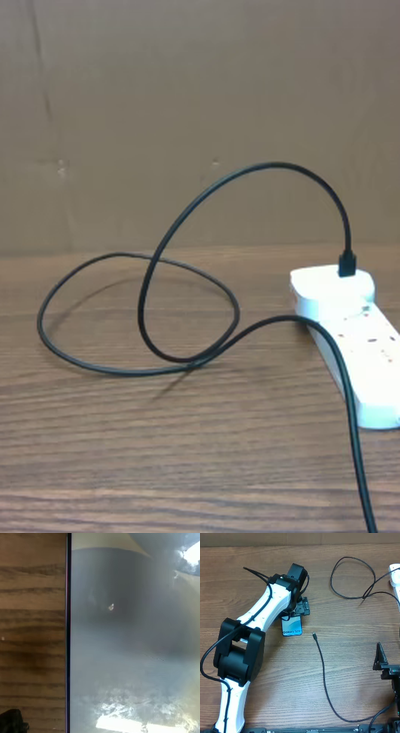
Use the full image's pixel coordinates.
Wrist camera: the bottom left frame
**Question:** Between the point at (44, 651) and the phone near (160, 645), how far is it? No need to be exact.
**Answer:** ~2 inches

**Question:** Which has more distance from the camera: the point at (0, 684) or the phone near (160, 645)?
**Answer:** the point at (0, 684)

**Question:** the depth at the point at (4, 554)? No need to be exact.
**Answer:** ~4 inches

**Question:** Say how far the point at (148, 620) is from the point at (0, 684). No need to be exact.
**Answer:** ~3 inches

